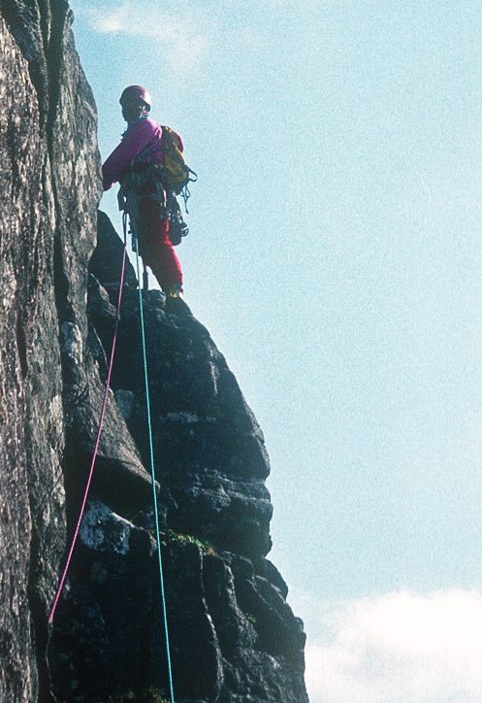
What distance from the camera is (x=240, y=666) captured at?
882 centimetres

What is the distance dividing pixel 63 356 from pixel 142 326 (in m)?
1.84

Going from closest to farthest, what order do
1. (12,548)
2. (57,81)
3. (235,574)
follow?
(12,548)
(57,81)
(235,574)

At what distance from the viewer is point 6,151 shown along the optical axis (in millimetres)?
5734

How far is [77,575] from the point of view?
26.7 ft

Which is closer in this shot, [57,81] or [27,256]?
[27,256]

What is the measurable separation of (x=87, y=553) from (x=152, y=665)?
1008 millimetres

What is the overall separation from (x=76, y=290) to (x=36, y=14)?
8.89 ft

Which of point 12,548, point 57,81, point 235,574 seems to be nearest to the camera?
point 12,548

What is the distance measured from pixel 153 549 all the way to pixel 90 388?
1496mm

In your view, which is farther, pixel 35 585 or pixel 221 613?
pixel 221 613

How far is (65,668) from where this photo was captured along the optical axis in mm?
7874

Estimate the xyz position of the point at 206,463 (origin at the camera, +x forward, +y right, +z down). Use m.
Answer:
(10.31, -0.37, 1.13)

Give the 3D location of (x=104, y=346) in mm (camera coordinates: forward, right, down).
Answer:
(10167, -1435, -63)

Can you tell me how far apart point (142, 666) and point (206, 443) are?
9.22 ft

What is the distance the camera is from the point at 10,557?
18.2ft

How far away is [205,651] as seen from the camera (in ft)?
27.9

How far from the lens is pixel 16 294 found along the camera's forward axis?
19.8 ft

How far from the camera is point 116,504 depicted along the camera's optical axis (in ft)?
29.3

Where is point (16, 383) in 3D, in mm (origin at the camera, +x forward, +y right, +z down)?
(5841, -1349, 186)

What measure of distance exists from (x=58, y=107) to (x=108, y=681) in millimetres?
4595

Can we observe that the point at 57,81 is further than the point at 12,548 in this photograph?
Yes

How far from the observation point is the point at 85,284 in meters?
9.22
